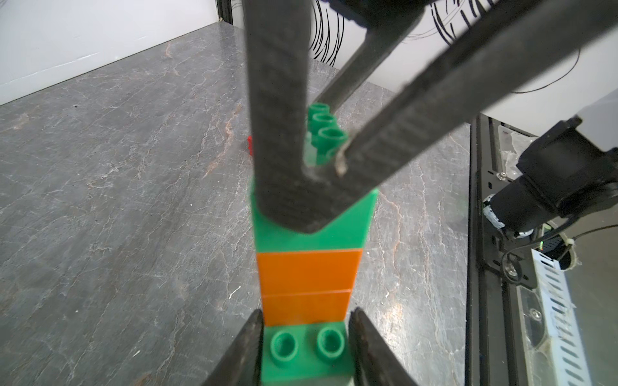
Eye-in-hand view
- Is the spot at column 512, row 268 more than 47 cm from where the picture was taken? (yes/no)
- No
- I'd like the distance from the camera to the spot at column 85, row 338. No need to be exact.
- About 19 cm
- Given the spot at column 177, row 172 and the spot at column 369, row 302, return the one closer to the camera.
- The spot at column 369, row 302
- Give me the direct distance from the spot at column 85, row 302 to the spot at column 85, row 338. No need to be exact.
- About 3 cm
- The spot at column 159, row 316: more than 8.7 cm from the lens or not? (yes/no)
- Yes
